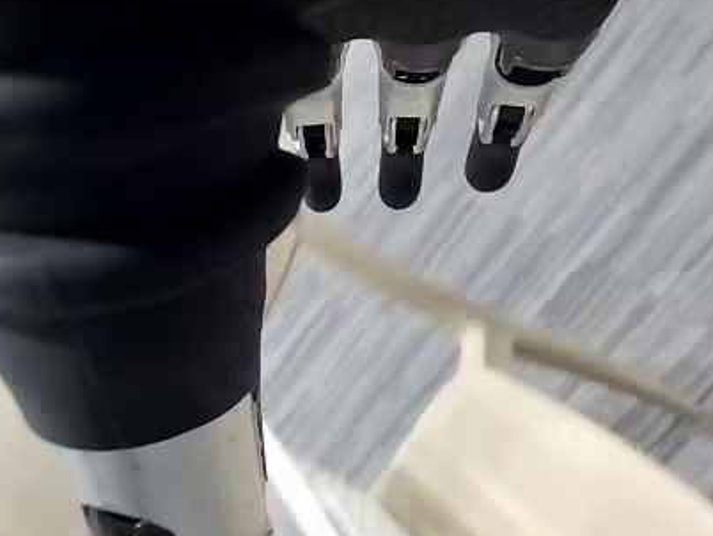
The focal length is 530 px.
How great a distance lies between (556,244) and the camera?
3.207 feet

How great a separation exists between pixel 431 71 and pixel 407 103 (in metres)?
0.015

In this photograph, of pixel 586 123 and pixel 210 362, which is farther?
pixel 586 123

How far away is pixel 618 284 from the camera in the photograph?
32.95 inches

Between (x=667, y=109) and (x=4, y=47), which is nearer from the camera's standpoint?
(x=4, y=47)

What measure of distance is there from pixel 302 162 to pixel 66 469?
47mm

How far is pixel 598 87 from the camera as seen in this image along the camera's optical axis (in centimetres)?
109.3

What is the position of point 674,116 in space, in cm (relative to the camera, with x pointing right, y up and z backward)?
(51.2, 24.1, -91.2)

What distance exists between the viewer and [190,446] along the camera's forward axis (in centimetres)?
6.1

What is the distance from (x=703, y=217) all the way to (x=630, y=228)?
103 mm

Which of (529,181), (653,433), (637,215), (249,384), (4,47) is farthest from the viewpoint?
(529,181)

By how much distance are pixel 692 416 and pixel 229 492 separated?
747mm

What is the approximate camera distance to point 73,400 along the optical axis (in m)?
0.055

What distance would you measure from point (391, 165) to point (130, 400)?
0.141 meters

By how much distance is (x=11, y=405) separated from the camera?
0.405 metres

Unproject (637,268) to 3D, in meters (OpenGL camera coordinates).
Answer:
(0.421, -0.003, -0.826)

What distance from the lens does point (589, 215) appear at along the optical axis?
0.953 meters

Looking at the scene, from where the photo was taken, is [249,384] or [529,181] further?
[529,181]

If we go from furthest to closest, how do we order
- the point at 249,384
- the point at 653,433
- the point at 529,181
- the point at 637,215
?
the point at 529,181 > the point at 637,215 > the point at 653,433 > the point at 249,384

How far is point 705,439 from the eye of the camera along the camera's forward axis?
0.637 metres

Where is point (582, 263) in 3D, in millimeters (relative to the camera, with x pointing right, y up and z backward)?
(375, 6, -911)

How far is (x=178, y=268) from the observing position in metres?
0.052
